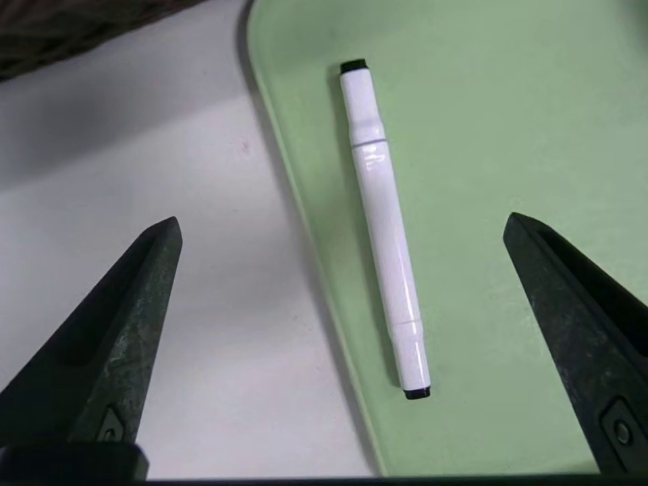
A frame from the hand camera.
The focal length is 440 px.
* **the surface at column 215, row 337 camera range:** 21cm.
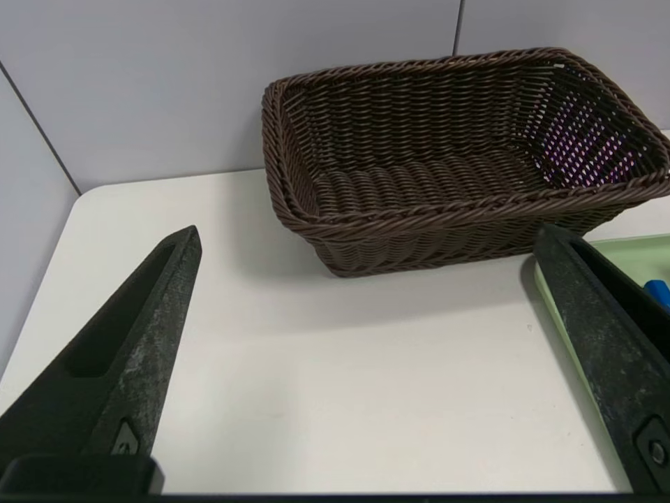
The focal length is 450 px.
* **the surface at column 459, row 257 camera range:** 38cm.
